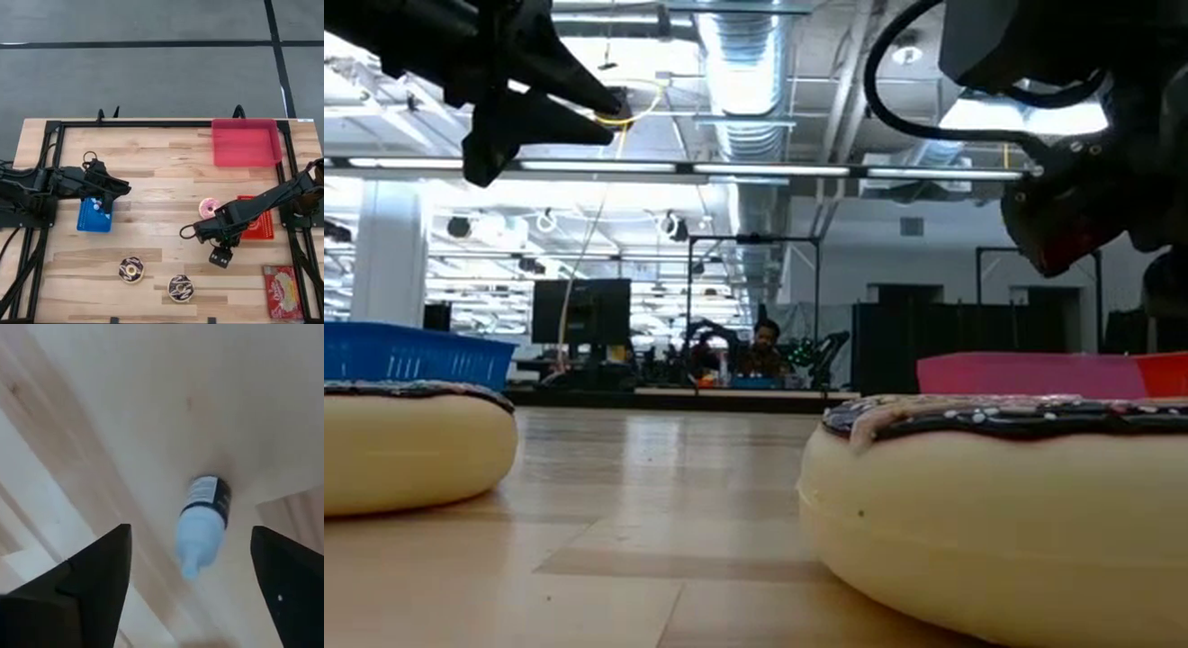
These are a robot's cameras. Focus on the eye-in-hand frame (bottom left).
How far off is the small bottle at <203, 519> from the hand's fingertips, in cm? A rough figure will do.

Approximately 1 centimeter.

